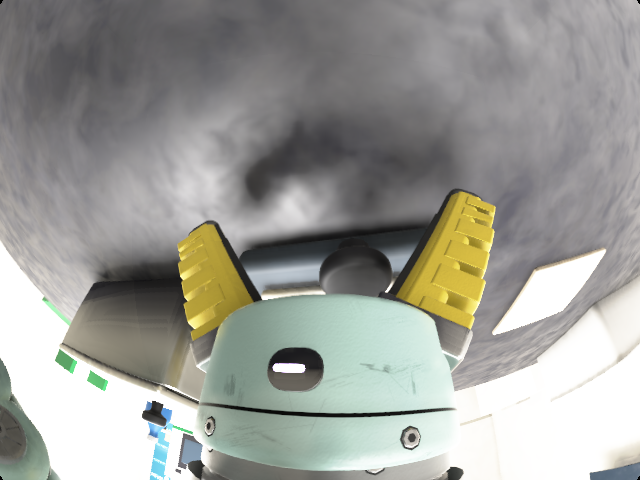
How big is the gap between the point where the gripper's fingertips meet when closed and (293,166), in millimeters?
40

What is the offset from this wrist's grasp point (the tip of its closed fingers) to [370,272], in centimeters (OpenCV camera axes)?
(1.7, 2.1, -1.3)

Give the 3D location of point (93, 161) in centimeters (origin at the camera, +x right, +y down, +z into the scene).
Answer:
(-16.8, -5.8, 11.4)

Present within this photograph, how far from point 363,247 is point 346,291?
0.080 ft

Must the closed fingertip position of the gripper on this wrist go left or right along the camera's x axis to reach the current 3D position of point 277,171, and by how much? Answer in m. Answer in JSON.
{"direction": "left", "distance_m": 0.029}

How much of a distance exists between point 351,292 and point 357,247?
0.024 m

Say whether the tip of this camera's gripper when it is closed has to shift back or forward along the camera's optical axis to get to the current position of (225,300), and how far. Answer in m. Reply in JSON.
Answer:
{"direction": "back", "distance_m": 0.046}

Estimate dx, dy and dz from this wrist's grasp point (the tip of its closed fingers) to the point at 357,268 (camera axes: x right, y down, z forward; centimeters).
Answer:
(1.1, 1.9, -1.5)

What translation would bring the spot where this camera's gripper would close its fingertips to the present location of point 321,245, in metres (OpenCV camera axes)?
(-0.005, 0.010, 0.031)

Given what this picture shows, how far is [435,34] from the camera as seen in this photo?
73 mm

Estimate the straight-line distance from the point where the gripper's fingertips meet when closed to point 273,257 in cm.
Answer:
5.0

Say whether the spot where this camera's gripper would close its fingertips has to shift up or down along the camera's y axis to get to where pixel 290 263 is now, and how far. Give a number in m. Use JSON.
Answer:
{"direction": "down", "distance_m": 0.021}

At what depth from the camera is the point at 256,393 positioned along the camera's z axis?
3.3cm

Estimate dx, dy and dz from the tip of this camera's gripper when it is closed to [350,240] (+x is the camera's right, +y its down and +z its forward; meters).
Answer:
(0.010, 0.006, 0.005)

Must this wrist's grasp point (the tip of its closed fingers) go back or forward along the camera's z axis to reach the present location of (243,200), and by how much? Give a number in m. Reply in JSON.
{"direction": "forward", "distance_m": 0.022}

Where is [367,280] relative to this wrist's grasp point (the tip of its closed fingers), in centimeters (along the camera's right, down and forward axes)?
(1.6, 2.5, -1.0)

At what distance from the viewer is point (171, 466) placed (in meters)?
1.065

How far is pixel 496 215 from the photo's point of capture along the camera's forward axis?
14.0 cm

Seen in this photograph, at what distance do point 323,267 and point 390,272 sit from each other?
31 millimetres

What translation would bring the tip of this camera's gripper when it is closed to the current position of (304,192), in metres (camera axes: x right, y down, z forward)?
(-0.015, -0.021, 0.018)
